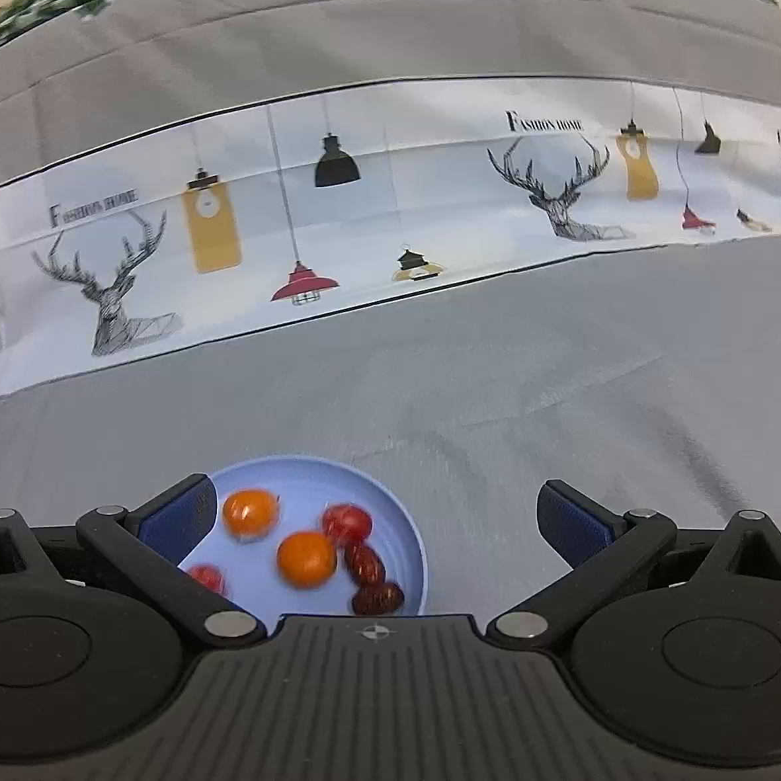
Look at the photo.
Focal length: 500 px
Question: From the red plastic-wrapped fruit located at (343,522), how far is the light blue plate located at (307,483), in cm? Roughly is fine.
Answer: 6 centimetres

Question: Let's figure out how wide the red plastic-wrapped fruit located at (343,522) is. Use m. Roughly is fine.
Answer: 0.03 metres

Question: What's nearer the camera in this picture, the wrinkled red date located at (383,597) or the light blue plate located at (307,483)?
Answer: The wrinkled red date

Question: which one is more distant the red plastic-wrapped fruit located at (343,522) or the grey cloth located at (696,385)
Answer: The grey cloth

